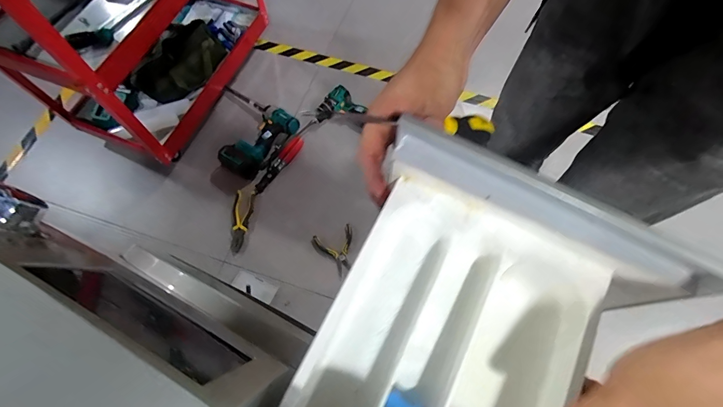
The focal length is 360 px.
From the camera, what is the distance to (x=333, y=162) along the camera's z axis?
3.946 feet

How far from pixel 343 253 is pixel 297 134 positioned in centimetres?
44.3

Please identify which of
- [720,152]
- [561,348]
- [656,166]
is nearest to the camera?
[561,348]

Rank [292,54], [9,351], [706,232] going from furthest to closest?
[292,54], [706,232], [9,351]

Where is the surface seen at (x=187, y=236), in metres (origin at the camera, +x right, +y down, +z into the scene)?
(-0.502, 0.097, 1.046)

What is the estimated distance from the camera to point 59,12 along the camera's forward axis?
883 mm

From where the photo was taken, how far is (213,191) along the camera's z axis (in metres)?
1.15

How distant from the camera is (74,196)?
49.67 inches

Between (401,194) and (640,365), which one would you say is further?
(401,194)

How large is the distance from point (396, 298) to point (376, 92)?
1176 millimetres

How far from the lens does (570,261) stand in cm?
24.6

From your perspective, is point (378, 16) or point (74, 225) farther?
point (378, 16)

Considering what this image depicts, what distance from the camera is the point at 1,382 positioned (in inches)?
25.46

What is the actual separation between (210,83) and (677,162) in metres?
1.23

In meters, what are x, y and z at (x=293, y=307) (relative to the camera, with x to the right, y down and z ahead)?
(-0.178, 0.272, 0.954)

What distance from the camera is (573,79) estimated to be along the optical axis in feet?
1.69

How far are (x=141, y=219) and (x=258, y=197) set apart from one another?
0.32 metres

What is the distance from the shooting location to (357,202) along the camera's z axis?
1.12 m

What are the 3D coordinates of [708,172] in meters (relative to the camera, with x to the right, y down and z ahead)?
(0.401, -0.036, 0.419)

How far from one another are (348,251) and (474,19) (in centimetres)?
82.5

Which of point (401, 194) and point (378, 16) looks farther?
point (378, 16)

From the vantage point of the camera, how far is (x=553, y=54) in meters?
0.51

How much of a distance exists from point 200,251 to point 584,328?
1.00 metres
